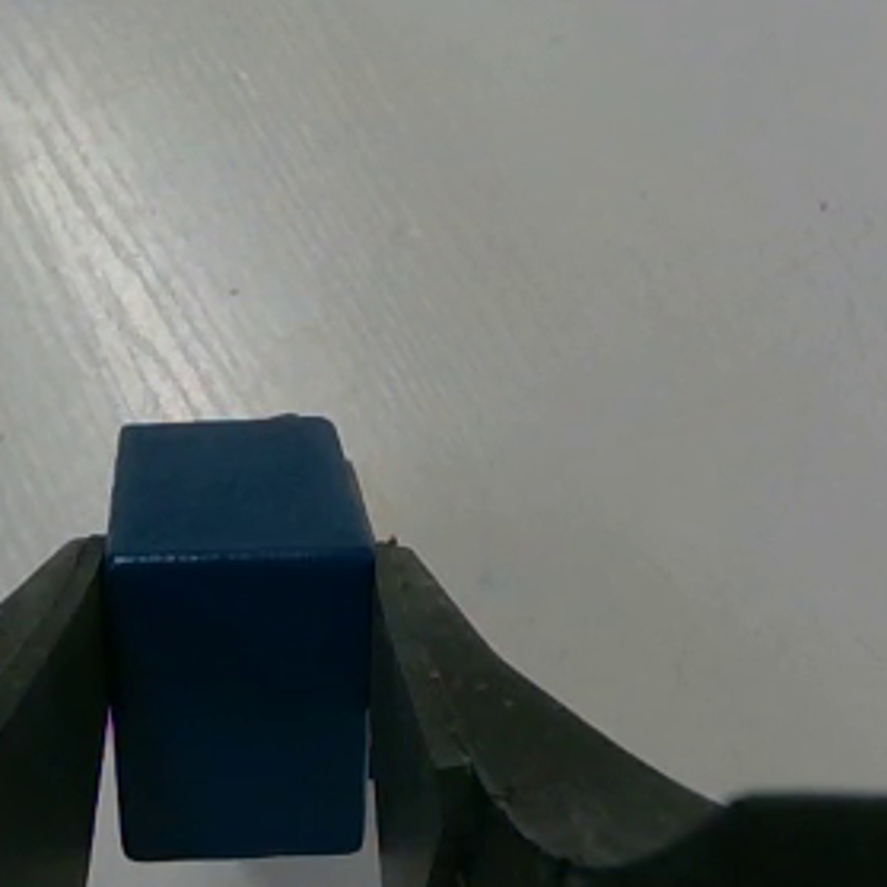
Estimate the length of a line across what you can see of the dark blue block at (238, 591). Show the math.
Physical size: about 5.4 cm
Opposite edges: (233, 425), (248, 858)
Size in pixels = sqrt((248 - 233)^2 + (858 - 425)^2) = 433 px
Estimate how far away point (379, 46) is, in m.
0.294
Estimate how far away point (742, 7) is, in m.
0.294
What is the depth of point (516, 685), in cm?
9.9
